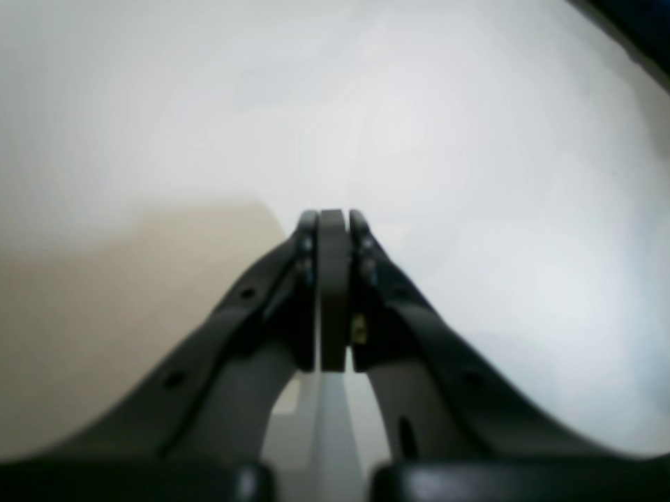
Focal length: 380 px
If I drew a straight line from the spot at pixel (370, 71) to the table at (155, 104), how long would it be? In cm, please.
The distance is about 7.9 cm.

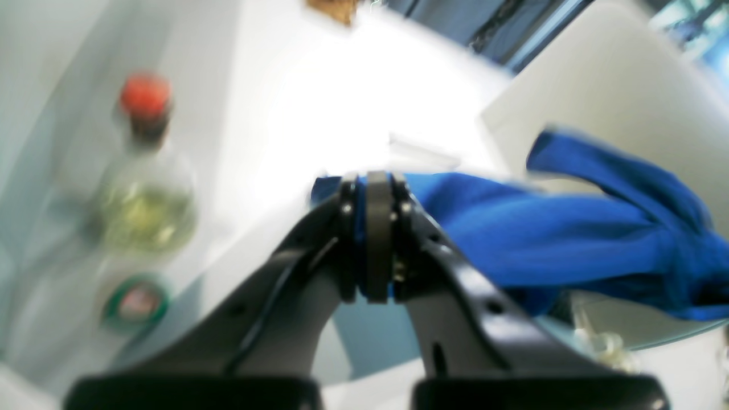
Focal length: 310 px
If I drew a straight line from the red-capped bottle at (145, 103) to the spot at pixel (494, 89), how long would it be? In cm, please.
The distance is about 119.2 cm.

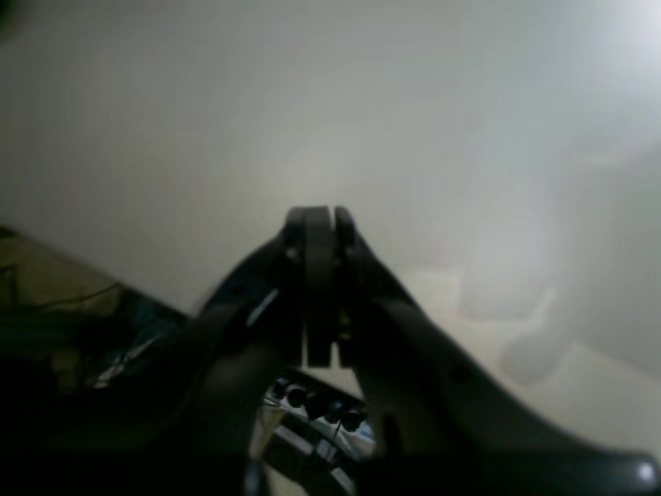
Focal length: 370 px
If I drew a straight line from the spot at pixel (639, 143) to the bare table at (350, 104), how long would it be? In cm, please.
The distance is about 14.3 cm.

